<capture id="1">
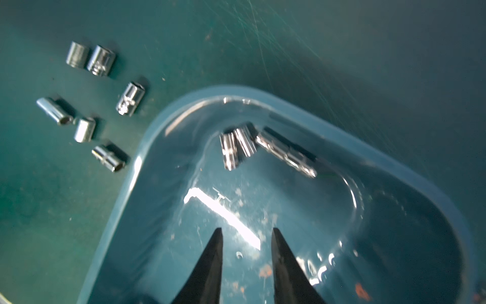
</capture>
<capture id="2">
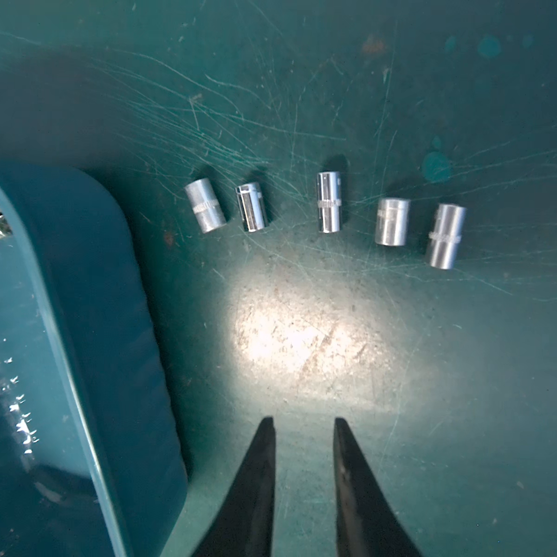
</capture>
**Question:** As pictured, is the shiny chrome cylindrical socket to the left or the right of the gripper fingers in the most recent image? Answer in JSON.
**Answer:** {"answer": "right"}

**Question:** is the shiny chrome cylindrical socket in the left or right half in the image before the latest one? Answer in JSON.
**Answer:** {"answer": "left"}

